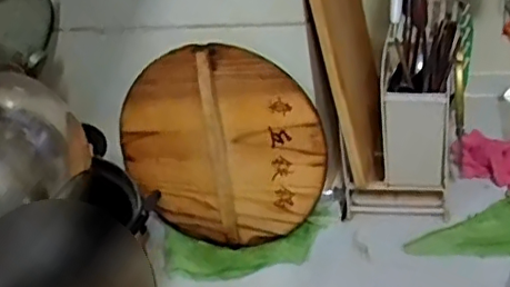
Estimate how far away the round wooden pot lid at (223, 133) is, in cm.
94.6
